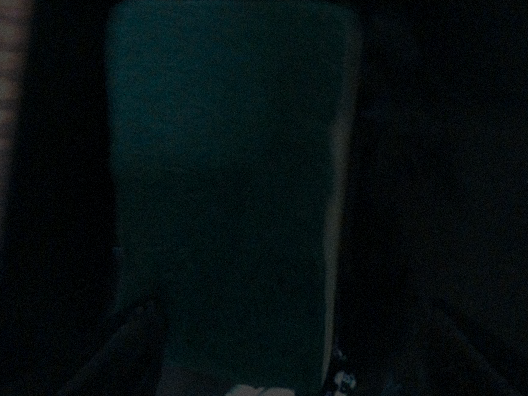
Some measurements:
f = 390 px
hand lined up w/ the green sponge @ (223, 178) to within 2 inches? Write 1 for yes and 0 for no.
1
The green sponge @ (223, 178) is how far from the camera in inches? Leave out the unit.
3.6
